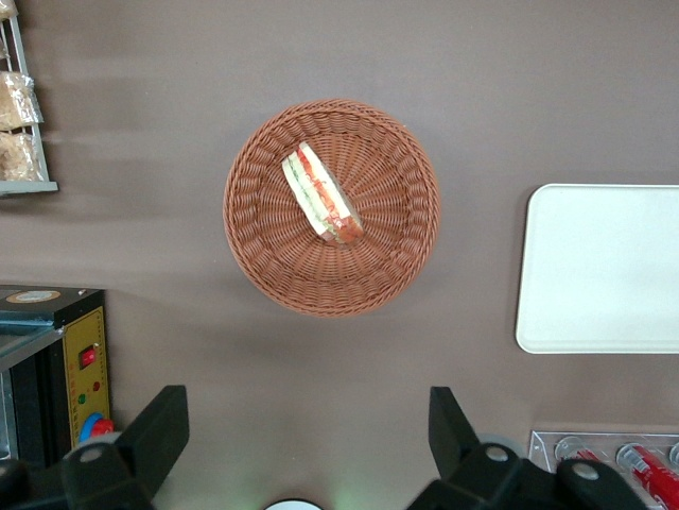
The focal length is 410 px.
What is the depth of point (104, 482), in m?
0.093
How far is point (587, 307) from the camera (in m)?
0.645
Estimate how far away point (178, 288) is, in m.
0.630
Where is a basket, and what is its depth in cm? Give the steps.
Pixel: (380, 165)
Endpoints: (332, 100), (332, 316)
Apparent span = 316 - 100 = 216 px
Real span ≈ 29.1 cm
Distance from the camera = focal length · real span / apparent span = 410 · 29.1 / 216 = 55.2 cm
